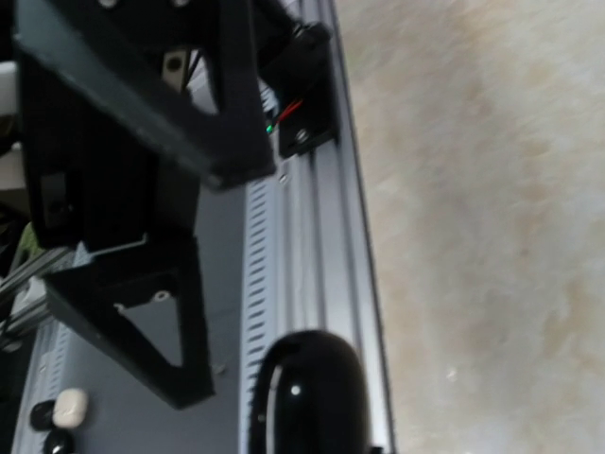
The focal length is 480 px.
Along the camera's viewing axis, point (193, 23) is 5.1 inches out.
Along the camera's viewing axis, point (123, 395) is 19.1 inches out.
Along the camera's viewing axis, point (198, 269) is 7.8 inches out.
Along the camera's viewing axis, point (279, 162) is 19.4 inches out.
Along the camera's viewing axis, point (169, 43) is 5.1 inches out.
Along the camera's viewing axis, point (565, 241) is 10.7 inches out.
